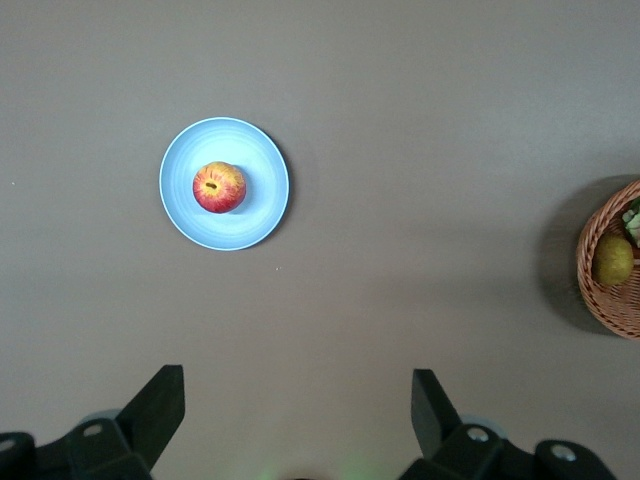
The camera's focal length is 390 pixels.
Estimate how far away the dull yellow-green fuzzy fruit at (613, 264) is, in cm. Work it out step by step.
Physical size ≈ 7.0 cm
Edge pixels: (613, 234), (613, 285)
Size in the image = 285 - 234 = 51 px
Distance from the camera = focal length · physical size / size in the image = 390 · 7.0 / 51 = 53.5 cm
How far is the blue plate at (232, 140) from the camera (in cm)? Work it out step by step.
Physical size ≈ 19.8 cm
Edge pixels: (224, 117), (224, 249)
Size in the image = 249 - 117 = 132 px
Distance from the camera = focal length · physical size / size in the image = 390 · 19.8 / 132 = 58.5 cm
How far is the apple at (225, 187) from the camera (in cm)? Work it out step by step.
Physical size ≈ 7.3 cm
Edge pixels: (193, 187), (245, 187)
Size in the image = 245 - 193 = 52 px
Distance from the camera = focal length · physical size / size in the image = 390 · 7.3 / 52 = 54.8 cm
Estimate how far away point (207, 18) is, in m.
0.565
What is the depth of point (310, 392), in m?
0.652
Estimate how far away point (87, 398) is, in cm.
68.0
